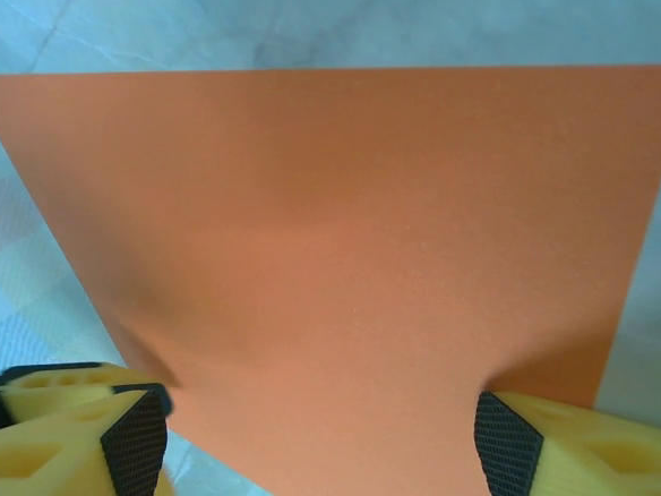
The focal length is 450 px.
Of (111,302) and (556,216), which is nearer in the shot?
(556,216)

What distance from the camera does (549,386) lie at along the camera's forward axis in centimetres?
8.2

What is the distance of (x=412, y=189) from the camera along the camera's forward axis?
7.5 centimetres

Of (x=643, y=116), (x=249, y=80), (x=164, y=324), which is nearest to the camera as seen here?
(x=643, y=116)

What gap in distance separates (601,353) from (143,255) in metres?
0.127

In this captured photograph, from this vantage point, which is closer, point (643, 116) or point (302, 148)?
point (643, 116)

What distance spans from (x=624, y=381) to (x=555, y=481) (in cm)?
2.1

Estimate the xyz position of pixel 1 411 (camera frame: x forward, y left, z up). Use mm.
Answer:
(169, 129, -64)

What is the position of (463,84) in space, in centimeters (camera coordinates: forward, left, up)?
(6.1, -1.8, 2.2)

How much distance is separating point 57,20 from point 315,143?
0.237 ft

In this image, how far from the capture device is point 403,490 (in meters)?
0.135

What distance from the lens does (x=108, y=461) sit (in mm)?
70

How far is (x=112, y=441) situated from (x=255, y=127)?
6.1 centimetres

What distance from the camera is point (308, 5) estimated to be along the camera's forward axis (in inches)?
2.60

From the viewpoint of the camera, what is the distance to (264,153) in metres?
0.088

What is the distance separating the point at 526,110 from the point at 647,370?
0.148ft

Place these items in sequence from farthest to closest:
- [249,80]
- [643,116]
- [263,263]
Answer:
1. [263,263]
2. [249,80]
3. [643,116]

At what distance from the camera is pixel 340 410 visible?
13.0 centimetres

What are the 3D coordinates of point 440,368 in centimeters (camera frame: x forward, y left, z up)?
(9.6, -2.3, -2.6)

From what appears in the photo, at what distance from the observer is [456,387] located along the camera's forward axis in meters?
0.096

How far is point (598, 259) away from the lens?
0.065 metres
